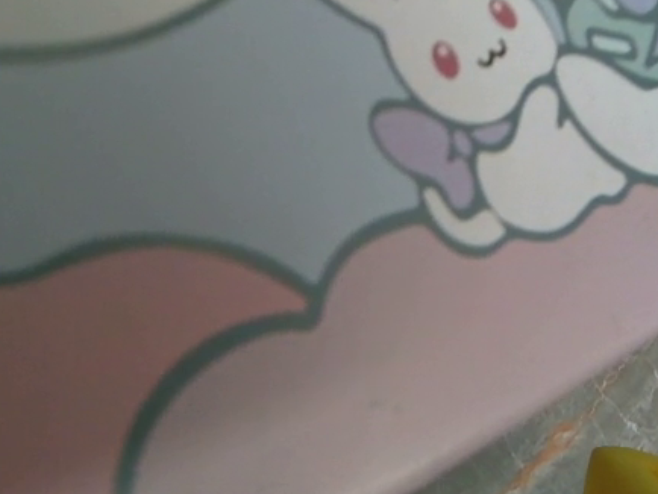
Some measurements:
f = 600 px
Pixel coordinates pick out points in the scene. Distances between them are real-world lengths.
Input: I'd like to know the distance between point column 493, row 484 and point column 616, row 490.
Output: 4.3 centimeters.
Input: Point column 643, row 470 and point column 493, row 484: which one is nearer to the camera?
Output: Point column 643, row 470.
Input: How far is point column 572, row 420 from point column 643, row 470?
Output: 5.5 centimeters.
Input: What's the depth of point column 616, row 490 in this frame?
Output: 7.9 centimeters.
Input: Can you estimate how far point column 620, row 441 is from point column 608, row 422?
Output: 0.6 centimeters.
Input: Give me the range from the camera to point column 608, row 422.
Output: 13.4 centimeters.
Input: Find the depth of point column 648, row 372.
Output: 14.2 centimeters.
